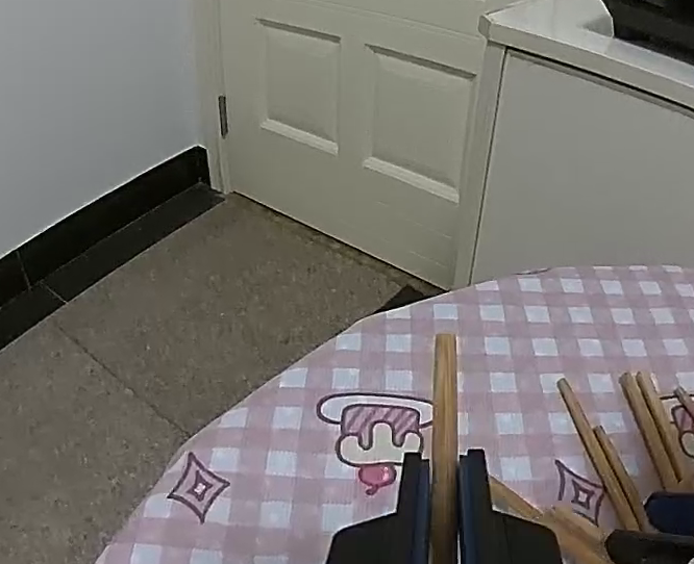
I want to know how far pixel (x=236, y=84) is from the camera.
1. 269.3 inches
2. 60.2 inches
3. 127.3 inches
2.
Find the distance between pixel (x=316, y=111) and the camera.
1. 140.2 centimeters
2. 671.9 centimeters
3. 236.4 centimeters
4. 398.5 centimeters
1.
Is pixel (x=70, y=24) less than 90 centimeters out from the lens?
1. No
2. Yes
1.
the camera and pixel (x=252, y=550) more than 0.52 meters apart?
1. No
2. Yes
1.
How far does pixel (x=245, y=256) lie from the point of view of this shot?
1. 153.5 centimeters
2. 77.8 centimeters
1.
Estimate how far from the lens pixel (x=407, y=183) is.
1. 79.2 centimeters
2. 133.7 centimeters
2.
